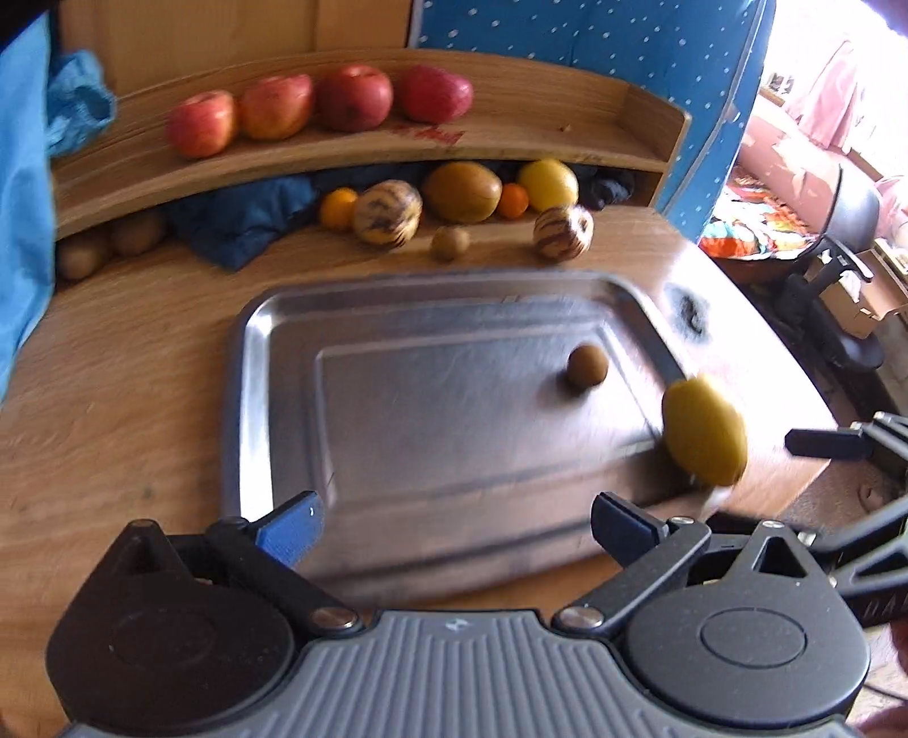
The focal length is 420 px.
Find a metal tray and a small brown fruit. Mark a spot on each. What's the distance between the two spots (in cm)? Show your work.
Metal tray: pixel (417, 401), depth ≈ 24.5 cm
Small brown fruit: pixel (588, 362), depth ≈ 25.6 cm
Gap across the image ≈ 10.8 cm
Depth gap = 25.6 - 24.5 = 1.1 cm
Total distance = sqrt(gap across the image^2 + depth gap^2) = sqrt(10.8^2 + 1.1^2) = 10.9 cm
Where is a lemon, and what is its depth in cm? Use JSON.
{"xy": [704, 431], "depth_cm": 20.6}
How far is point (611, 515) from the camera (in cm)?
11.4
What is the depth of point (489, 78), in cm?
35.6
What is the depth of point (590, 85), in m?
0.390
